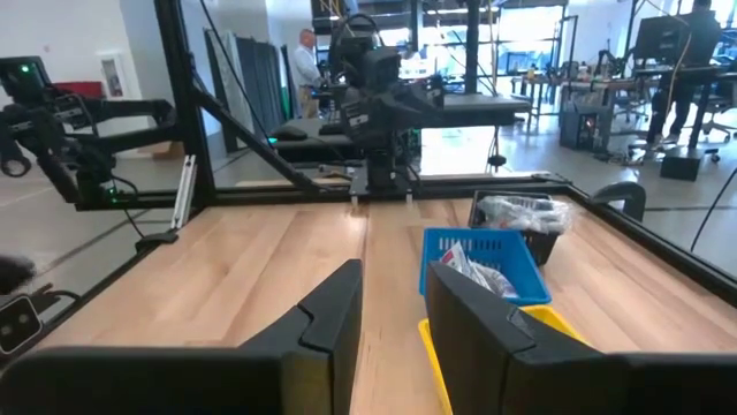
Query: How far do I need to slide sideways to line up with the black basket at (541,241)?
Result: right: 20.5 centimeters
Query: 40 centimeters forward along the gripper axis — would that still leave it short of the blue bin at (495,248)?
Result: no
Query: How far does the blue bin sit to either side of the jaws?
Result: right: 14.4 centimeters
Query: How much reach is still needed along the approach axis to get level with the black basket?
Result: around 32.0 centimeters
